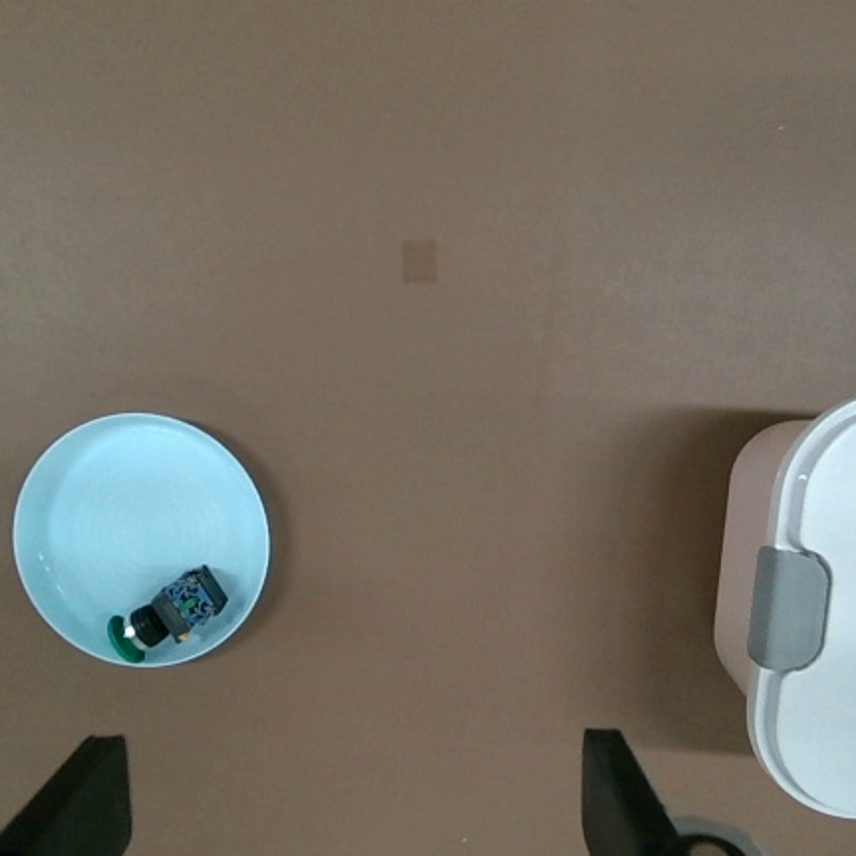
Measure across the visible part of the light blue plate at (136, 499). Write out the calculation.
True span: about 18.5 cm
Edge pixels: (14, 540), (269, 540)
Apparent span = 269 - 14 = 255 px
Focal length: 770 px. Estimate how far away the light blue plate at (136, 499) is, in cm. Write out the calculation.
Distance from the camera = focal length * true span / apparent span = 770 * 18.5 / 255 = 55.9 cm
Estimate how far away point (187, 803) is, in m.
0.59
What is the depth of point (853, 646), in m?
0.41
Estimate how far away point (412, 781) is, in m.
0.58
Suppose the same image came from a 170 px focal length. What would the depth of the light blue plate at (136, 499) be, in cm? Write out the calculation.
Distance from the camera = focal length * true span / apparent span = 170 * 18.5 / 255 = 12.3 cm
